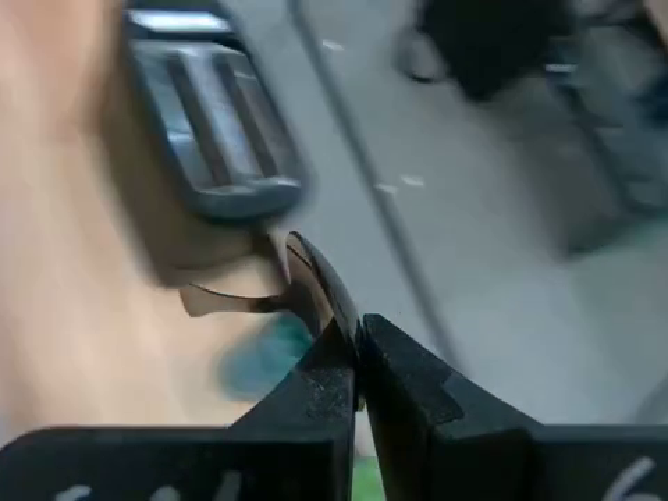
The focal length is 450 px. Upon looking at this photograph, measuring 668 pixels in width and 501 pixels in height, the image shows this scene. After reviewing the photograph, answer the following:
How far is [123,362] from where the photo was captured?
1.378 feet

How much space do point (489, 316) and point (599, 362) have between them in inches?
29.86

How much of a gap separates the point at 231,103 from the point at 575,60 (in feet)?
8.730

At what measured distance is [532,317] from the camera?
2.071 m

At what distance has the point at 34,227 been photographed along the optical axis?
0.418 meters

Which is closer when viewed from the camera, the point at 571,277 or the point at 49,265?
the point at 49,265

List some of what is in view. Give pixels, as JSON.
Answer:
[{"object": "spoon", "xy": [311, 284]}]

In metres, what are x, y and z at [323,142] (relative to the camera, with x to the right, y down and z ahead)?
(-0.043, -0.430, 1.798)

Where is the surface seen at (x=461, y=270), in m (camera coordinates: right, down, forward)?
(0.543, 0.086, 1.940)

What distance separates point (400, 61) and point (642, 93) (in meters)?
1.347

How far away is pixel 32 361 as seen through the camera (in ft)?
1.251

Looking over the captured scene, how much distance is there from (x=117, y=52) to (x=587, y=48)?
2.763m

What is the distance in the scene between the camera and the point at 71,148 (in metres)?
0.463

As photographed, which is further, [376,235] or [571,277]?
[571,277]

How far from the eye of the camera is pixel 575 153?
2.670 metres

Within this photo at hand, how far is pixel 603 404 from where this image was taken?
6.934 feet

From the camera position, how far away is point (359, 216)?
1748 millimetres

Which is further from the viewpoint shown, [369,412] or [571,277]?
[571,277]
